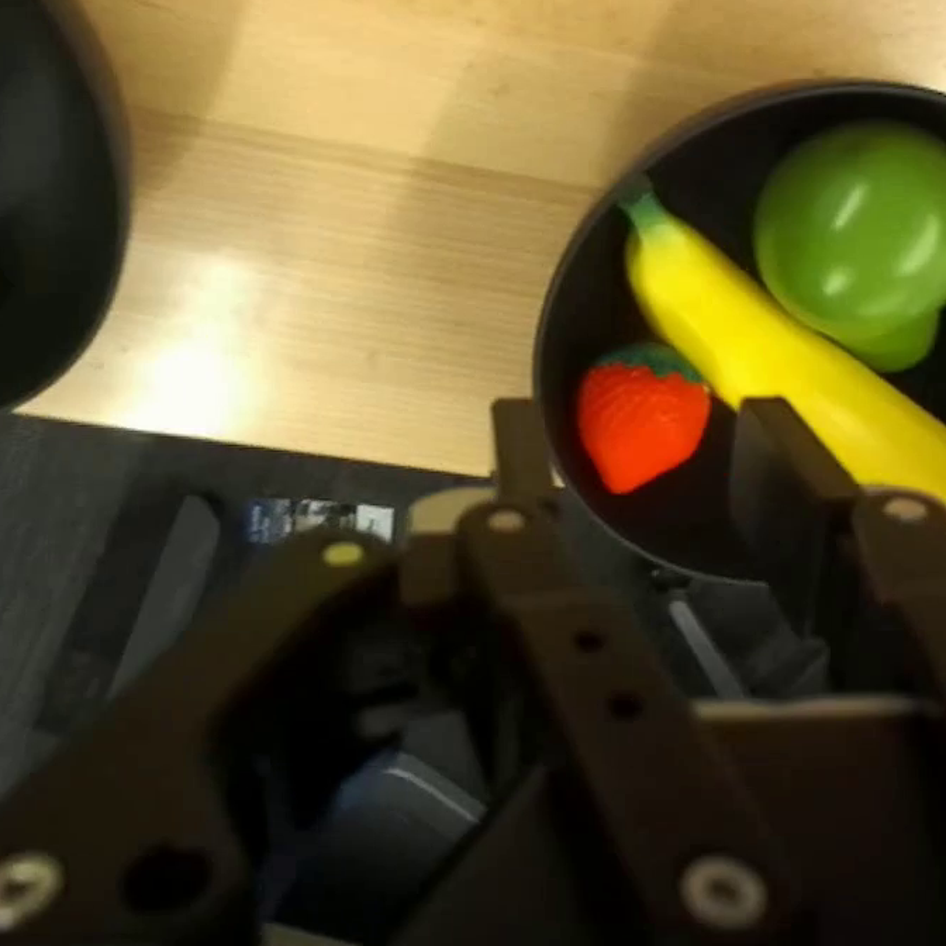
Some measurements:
1. If I tell someone standing where the camera is to look left of the red strawberry located at x=639, y=441 to find the yellow banana, is that correct advice?
No
2. To make the glossy green fruit located at x=870, y=227 bump the red strawberry located at x=639, y=441 by a sideways shove, should the shove go rightward or leftward, as the camera sees it?
Leftward
3. Scrolling through this picture from its lower end, which of the glossy green fruit located at x=870, y=227 or the yellow banana do you come across first?
The yellow banana
4. Which image direction, left or right, takes a centred tool toward the glossy green fruit located at x=870, y=227?
Right
